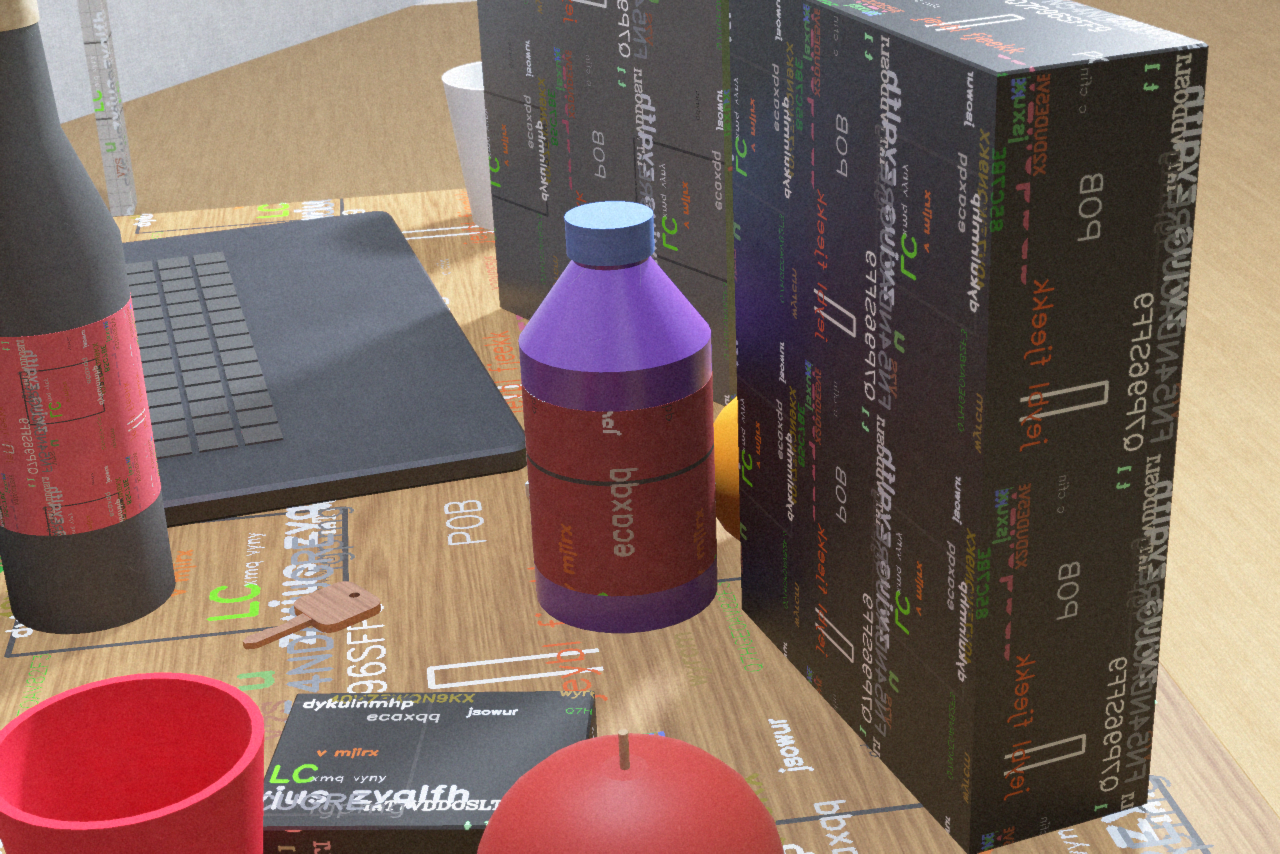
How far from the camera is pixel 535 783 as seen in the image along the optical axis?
0.47 meters

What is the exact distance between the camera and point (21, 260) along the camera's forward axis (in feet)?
2.08

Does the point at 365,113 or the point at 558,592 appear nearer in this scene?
the point at 558,592

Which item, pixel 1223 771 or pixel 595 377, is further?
pixel 595 377

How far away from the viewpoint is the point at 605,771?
0.47 metres

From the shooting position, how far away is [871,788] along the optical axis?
58.4 centimetres

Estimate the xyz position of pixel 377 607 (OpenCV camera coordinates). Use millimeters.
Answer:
(-95, 65, 694)

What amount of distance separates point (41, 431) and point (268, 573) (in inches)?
4.29

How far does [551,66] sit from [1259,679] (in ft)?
4.33

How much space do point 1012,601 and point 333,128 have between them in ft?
12.05

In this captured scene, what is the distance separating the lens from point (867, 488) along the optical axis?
56.9cm

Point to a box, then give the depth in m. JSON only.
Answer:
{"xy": [408, 767], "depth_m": 0.554}

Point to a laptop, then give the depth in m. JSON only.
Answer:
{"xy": [306, 369], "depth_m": 0.883}

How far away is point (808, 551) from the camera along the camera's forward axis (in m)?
0.62

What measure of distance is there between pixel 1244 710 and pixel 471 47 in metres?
3.22

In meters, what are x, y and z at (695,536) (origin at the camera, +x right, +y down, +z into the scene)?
(0.019, 0.038, 0.673)

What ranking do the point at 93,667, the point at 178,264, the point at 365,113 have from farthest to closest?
the point at 365,113
the point at 178,264
the point at 93,667

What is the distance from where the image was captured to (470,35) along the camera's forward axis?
482.1 cm

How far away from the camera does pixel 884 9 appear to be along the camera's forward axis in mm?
528
